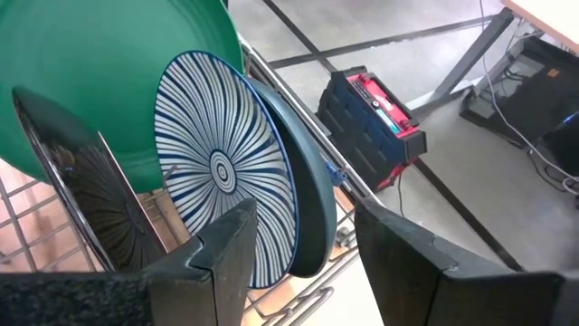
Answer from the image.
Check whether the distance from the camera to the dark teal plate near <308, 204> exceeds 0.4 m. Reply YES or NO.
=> NO
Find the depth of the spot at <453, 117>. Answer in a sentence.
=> The spot at <453, 117> sits about 1.962 m away.
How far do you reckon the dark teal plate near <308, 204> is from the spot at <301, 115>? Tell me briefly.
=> Straight line: 0.297 m.
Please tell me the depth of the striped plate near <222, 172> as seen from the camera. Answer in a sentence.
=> The striped plate near <222, 172> sits about 0.274 m away.
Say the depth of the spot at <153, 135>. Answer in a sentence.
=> That's 0.336 m.
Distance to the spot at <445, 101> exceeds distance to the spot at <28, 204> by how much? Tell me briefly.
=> by 1.705 m
